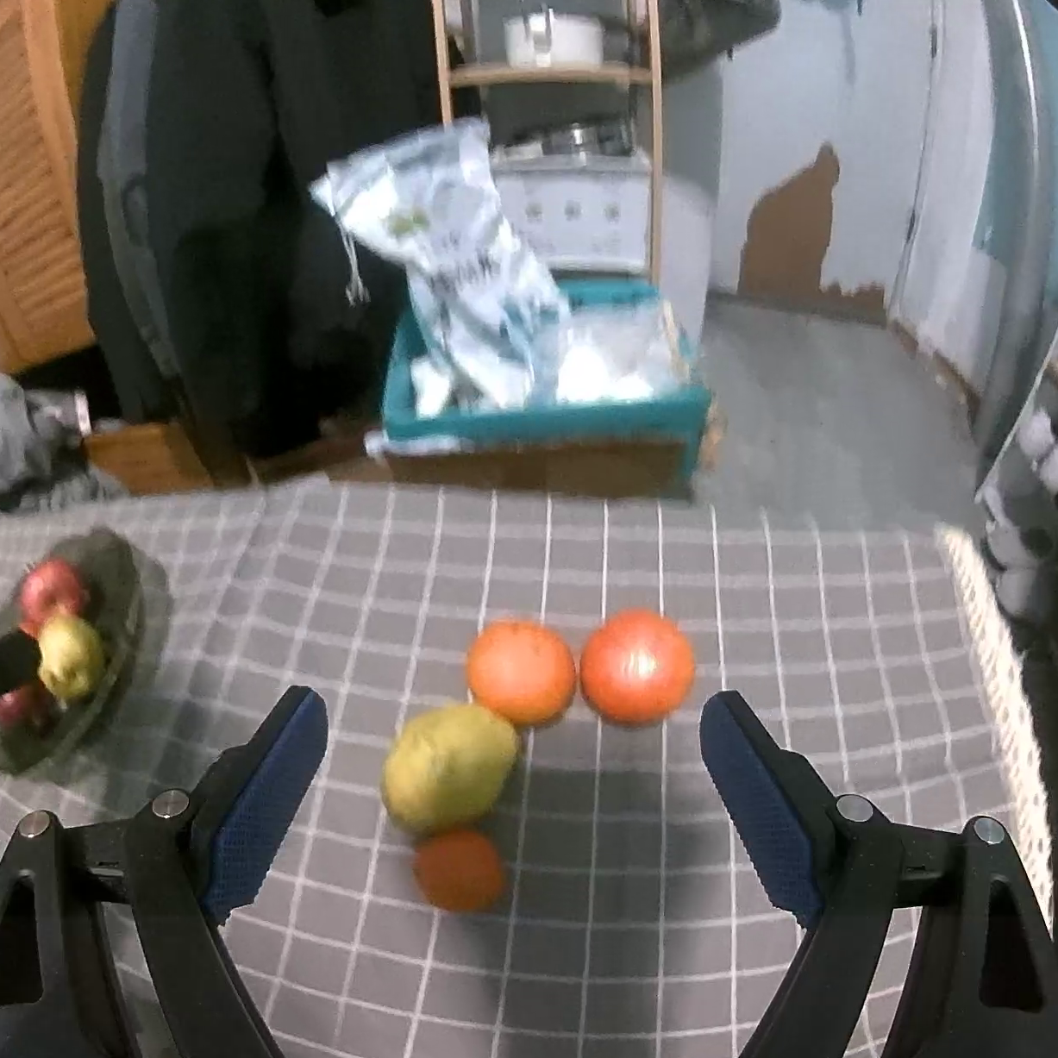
In terms of width, is the orange at x=523, y=681 larger than 10 cm?
no

Toward the orange at x=523, y=681 in the image: is the grey checked cloth at x=633, y=954 moved up or down?
up

